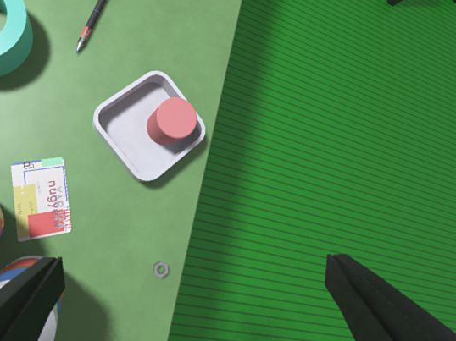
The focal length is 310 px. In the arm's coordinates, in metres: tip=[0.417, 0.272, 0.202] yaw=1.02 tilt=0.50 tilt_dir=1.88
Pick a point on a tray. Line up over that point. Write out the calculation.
Tray: at (131, 127)
Going straight down, the gripper lands at: (112, 211)
Offset right in the picture ≈ 0.021 m
Offset up in the picture ≈ 0.104 m
Picture right, in the arm's axes = (cos(yaw), sin(yaw)) = (cos(1.02), sin(1.02)) = (0.523, 0.852)
Picture up, in the arm's axes = (-sin(yaw), cos(yaw)) = (-0.852, 0.523)
Move = offset right * picture right + offset up * picture up = 0.021 * (0.523, 0.852) + 0.104 * (-0.852, 0.523) = (-0.078, 0.072) m
Target = tip + move = (0.417, 0.272) + (-0.078, 0.072) = (0.339, 0.344) m
Length of the move = sqrt((-0.078)^2 + 0.072^2) = 0.106 m
Already lined up (within 0.02 m)? 0.106 >= 0.02, so no
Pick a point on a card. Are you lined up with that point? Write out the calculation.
Card: at (41, 198)
Going straight down, the gripper lands at: (112, 211)
Offset right in the picture ≈ -0.078 m
Offset up in the picture ≈ 0.017 m
Picture right, in the arm's axes = (cos(yaw), sin(yaw)) = (cos(1.02), sin(1.02)) = (0.523, 0.852)
Picture up, in the arm's axes = (-sin(yaw), cos(yaw)) = (-0.852, 0.523)
Move = offset right * picture right + offset up * picture up = -0.078 * (0.523, 0.852) + 0.017 * (-0.852, 0.523) = (-0.055, -0.058) m
Target = tip + move = (0.417, 0.272) + (-0.055, -0.058) = (0.362, 0.214) m
Length of the move = sqrt((-0.055)^2 + (-0.058)^2) = 0.080 m
Lined up (within 0.02 m)? 0.080 >= 0.02, so no
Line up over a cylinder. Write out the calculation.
Cylinder: at (171, 121)
Going straight down, the gripper lands at: (112, 211)
Offset right in the picture ≈ 0.055 m
Offset up in the picture ≈ 0.101 m
Picture right, in the arm's axes = (cos(yaw), sin(yaw)) = (cos(1.02), sin(1.02)) = (0.523, 0.852)
Picture up, in the arm's axes = (-sin(yaw), cos(yaw)) = (-0.852, 0.523)
Move = offset right * picture right + offset up * picture up = 0.055 * (0.523, 0.852) + 0.101 * (-0.852, 0.523) = (-0.057, 0.100) m
Target = tip + move = (0.417, 0.272) + (-0.057, 0.100) = (0.360, 0.372) m
Length of the move = sqrt((-0.057)^2 + 0.100^2) = 0.115 m
Already lined up (within 0.02 m)? 0.115 >= 0.02, so no
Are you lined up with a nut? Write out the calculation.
Nut: at (163, 272)
Going straight down, the gripper lands at: (112, 211)
Offset right in the picture ≈ 0.063 m
Offset up in the picture ≈ -0.073 m
Picture right, in the arm's axes = (cos(yaw), sin(yaw)) = (cos(1.02), sin(1.02)) = (0.523, 0.852)
Picture up, in the arm's axes = (-sin(yaw), cos(yaw)) = (-0.852, 0.523)
Move = offset right * picture right + offset up * picture up = 0.063 * (0.523, 0.852) + (-0.073) * (-0.852, 0.523) = (0.095, 0.015) m
Target = tip + move = (0.417, 0.272) + (0.095, 0.015) = (0.512, 0.287) m
Length of the move = sqrt(0.095^2 + 0.015^2) = 0.096 m
Lined up (within 0.02 m)? 0.096 >= 0.02, so no
